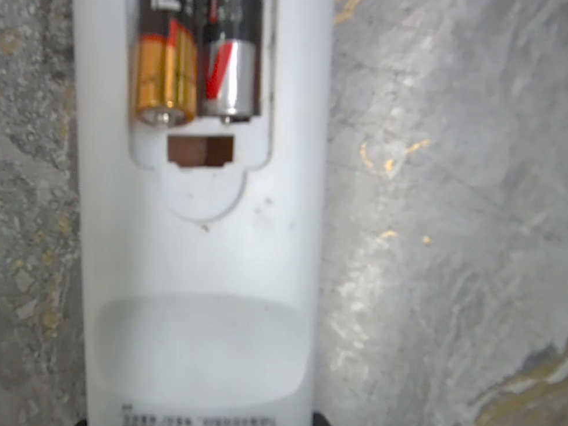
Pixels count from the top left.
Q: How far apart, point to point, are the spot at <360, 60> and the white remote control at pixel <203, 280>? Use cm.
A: 5.6
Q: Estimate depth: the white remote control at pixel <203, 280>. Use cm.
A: 7.1
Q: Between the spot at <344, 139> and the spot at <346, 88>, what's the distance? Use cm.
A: 1.0
